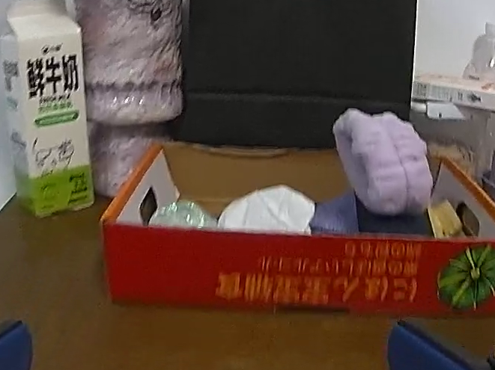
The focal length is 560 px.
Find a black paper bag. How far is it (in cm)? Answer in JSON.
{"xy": [300, 33], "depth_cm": 59.0}
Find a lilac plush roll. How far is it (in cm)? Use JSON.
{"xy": [381, 163], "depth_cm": 39.9}
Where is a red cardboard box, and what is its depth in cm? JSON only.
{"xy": [310, 276], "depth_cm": 41.1}
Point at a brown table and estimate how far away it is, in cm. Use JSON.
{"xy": [213, 361], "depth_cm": 37.0}
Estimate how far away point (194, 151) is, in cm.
62.2
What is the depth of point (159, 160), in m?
0.60
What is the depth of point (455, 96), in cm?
60.1
